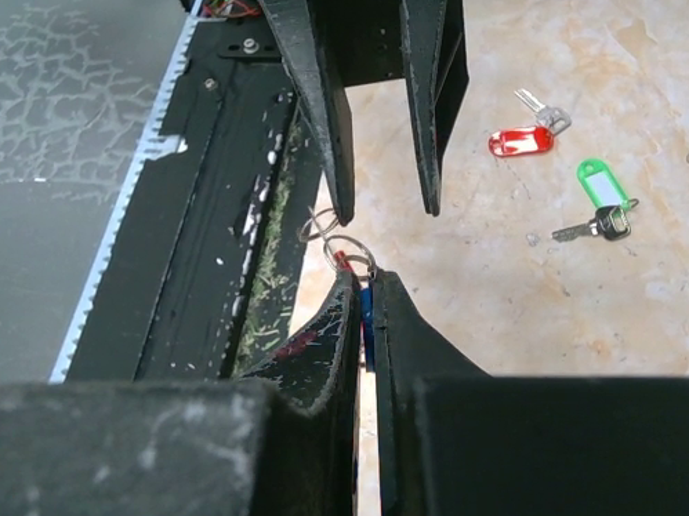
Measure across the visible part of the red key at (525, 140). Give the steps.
Real size ~ 4.7 cm
Edges: (489, 144), (552, 138)
Size in the image = sqrt((552 - 489)**2 + (144 - 138)**2) = 63 px
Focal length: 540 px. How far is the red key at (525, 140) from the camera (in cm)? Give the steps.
Distance = focal length * real size / size in the image = 540 * 4.7 / 63 = 40.3 cm
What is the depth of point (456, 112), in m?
0.23
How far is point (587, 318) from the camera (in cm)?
35.3
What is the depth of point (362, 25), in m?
0.21
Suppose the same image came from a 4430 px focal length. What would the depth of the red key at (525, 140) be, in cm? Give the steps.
Distance = focal length * real size / size in the image = 4430 * 4.7 / 63 = 330.5 cm
